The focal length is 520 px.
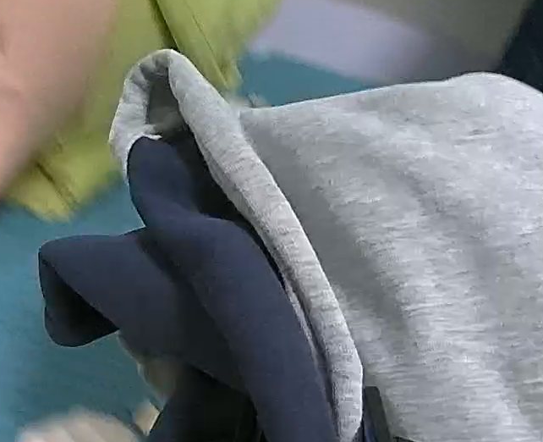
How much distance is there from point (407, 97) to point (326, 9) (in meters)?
0.822

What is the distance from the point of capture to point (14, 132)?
0.433 metres

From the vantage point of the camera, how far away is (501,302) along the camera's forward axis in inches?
5.23

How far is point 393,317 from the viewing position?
13.4 cm

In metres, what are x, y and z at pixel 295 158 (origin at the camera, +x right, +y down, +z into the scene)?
(0.007, -0.020, 0.163)

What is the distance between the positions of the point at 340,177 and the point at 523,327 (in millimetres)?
70

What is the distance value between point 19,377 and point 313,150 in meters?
0.341

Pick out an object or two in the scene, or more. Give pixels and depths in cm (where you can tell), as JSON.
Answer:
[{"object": "navy sleeve", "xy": [177, 283]}, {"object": "sweatshirt", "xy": [465, 266], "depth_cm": 13.9}]

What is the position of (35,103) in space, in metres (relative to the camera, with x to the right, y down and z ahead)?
(-0.216, -0.110, 0.434)

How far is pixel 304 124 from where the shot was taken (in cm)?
17.0

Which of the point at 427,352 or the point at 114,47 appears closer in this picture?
the point at 427,352

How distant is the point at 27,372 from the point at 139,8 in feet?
1.181

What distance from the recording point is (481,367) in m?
0.125

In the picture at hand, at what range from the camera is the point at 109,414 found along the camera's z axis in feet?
1.242

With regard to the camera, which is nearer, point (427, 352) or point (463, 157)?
point (427, 352)

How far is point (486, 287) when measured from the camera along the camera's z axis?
0.445 feet

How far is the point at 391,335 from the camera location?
0.432 feet

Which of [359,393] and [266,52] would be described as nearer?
[359,393]
